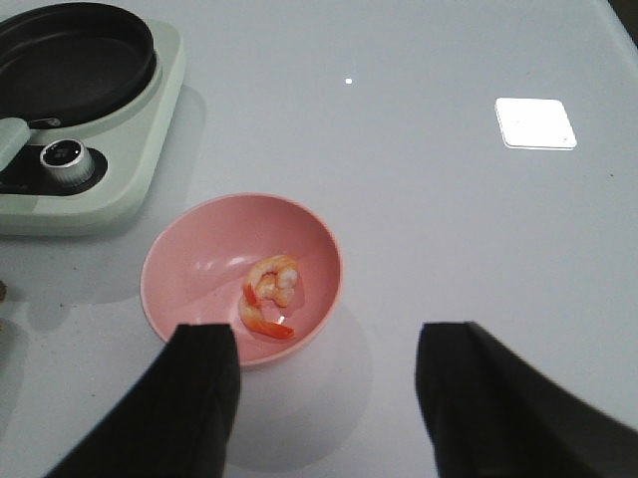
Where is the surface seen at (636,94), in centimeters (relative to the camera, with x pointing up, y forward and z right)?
(14.5, 53.9, 34.9)

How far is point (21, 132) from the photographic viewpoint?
359 mm

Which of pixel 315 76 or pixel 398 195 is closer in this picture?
pixel 398 195

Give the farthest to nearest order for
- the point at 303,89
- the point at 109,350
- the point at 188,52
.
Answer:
the point at 188,52 > the point at 303,89 > the point at 109,350

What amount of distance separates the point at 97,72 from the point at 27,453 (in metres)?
0.33

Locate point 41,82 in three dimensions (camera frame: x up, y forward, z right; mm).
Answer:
(133, 452, -250)

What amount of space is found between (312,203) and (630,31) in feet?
1.58

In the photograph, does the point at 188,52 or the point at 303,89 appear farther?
the point at 188,52

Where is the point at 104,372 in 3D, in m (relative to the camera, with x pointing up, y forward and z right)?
(-0.102, 0.348, -0.149)

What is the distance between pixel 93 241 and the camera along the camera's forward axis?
1.359 ft

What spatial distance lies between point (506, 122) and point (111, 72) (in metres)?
0.39

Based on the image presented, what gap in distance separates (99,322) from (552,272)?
1.171 ft

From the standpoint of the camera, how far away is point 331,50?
0.58 metres

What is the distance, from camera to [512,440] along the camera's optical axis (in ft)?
0.26

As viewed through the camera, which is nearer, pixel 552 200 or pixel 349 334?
pixel 349 334

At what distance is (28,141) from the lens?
0.40 m

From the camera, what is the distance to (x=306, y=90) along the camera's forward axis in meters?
0.54

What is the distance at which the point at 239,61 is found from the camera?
1.862 ft

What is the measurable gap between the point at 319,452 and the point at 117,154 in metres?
0.27

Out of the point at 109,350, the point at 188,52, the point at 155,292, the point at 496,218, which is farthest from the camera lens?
the point at 188,52

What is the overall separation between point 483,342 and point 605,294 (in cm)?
35.1

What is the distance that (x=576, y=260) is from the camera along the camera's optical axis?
1.335ft

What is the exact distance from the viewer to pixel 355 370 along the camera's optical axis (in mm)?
350
